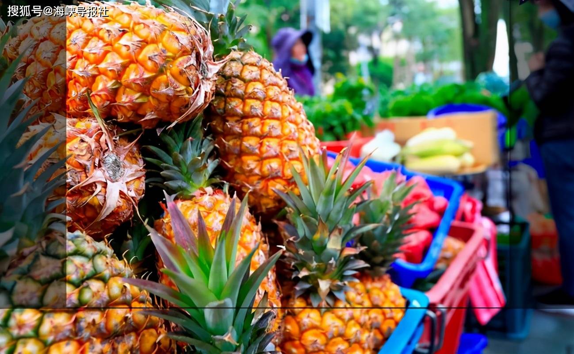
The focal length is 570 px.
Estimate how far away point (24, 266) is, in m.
0.604
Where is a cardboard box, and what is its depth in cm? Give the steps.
Position in the image: (462, 128)
Edges: (379, 121), (497, 140)
Apparent size = √((497 - 379)² + (140 - 121)²) = 120 px
Physical size ≈ 39.4 cm
Distance from the camera = focal length · physical size / apparent size = 570 · 39.4 / 120 = 187.2 cm
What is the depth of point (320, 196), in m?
0.793
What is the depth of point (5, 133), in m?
0.598
